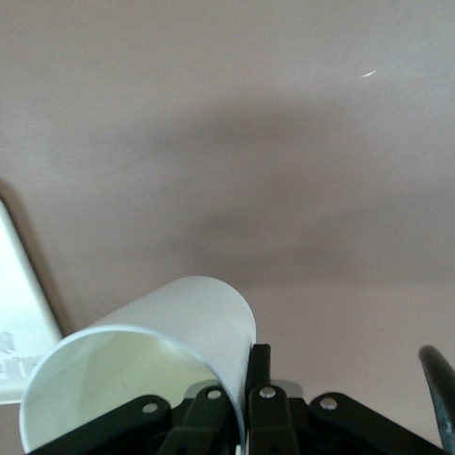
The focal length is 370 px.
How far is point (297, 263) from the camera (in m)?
0.281
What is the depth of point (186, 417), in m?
0.105
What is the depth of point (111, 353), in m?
0.171
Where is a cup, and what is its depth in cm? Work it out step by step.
Position in the image: (188, 334)
Edges: (38, 365), (247, 362)
Size in the image = sqrt((247 - 38)^2 + (365 - 362)^2) = 209 px
Real size ≈ 7.4 cm
Distance from the camera = focal length * real size / size in the image = 370 * 7.4 / 209 = 13.1 cm
